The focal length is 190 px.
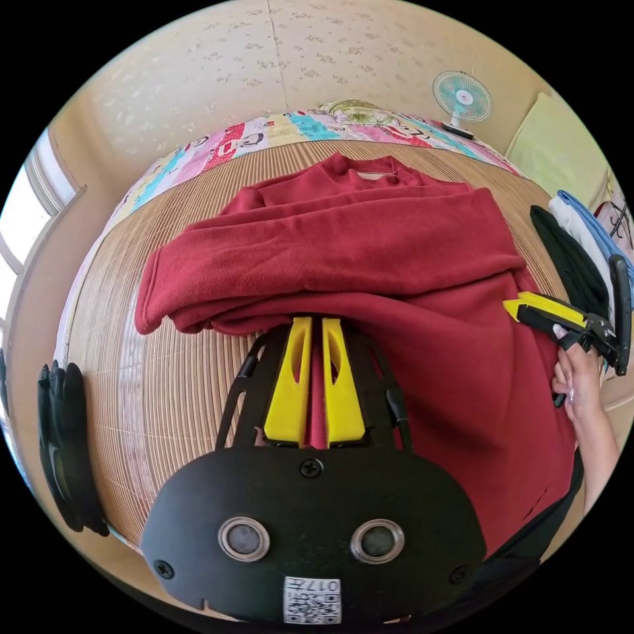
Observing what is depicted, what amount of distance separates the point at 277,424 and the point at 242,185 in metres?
0.411

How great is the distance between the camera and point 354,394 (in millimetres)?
76

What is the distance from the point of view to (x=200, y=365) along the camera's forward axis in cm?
16.5

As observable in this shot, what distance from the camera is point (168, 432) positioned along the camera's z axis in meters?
0.138

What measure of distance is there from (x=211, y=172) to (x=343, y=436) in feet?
1.992

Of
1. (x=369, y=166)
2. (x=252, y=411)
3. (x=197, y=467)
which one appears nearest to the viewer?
(x=197, y=467)

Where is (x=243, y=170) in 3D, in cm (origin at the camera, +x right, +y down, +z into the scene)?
(-17.5, -35.6, 32.5)

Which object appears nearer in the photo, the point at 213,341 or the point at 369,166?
the point at 213,341

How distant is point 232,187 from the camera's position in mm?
291

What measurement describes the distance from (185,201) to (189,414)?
433 millimetres

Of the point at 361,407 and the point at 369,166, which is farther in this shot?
the point at 369,166

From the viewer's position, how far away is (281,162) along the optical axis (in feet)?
1.051

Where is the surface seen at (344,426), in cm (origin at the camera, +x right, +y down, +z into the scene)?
(1.0, 3.9, 6.5)

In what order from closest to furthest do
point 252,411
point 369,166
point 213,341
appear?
point 252,411 → point 213,341 → point 369,166

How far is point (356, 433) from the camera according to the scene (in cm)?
6.2

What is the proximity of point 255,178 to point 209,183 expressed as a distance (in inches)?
5.20

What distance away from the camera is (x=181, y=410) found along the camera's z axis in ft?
0.484

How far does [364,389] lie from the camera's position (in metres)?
0.078

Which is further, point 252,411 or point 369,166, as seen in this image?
point 369,166

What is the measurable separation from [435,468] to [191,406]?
0.198 meters

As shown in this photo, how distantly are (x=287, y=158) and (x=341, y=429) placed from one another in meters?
0.500

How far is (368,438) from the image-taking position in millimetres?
61

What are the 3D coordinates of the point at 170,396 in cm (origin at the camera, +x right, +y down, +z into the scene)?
(-15.9, 7.8, 15.3)
